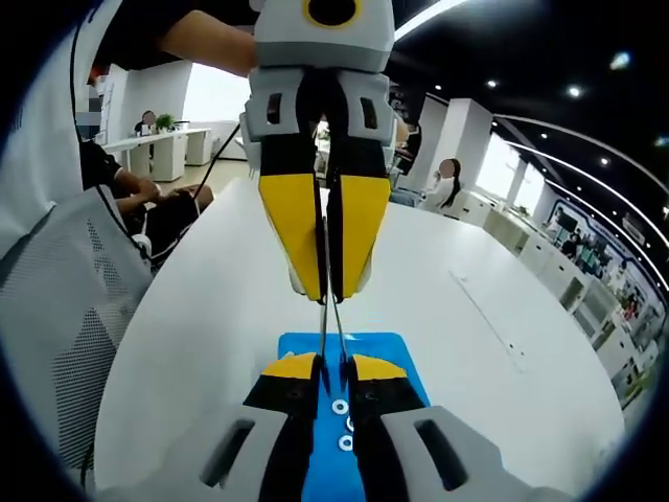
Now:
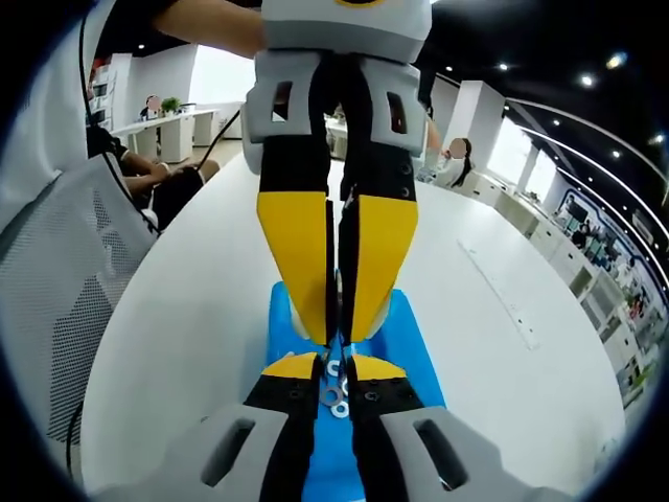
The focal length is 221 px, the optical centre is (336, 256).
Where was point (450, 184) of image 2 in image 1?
[439, 205]
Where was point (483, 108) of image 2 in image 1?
[471, 125]
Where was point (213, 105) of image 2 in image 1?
[206, 123]
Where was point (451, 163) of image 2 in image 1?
[440, 184]
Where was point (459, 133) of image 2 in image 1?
[448, 153]
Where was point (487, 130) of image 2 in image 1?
[475, 147]
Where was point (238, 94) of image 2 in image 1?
[231, 113]
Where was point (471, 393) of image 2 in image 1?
[462, 417]
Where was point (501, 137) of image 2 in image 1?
[489, 153]
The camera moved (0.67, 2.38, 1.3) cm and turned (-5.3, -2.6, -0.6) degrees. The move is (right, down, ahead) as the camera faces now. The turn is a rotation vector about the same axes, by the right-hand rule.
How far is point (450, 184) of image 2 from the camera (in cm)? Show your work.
In image 1: (439, 205)
Lens distortion: too large to triangulate
Depth ≈ 181.0 cm
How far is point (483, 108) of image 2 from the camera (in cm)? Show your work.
In image 1: (471, 125)
Lens distortion: too large to triangulate
Depth ≈ 265.7 cm
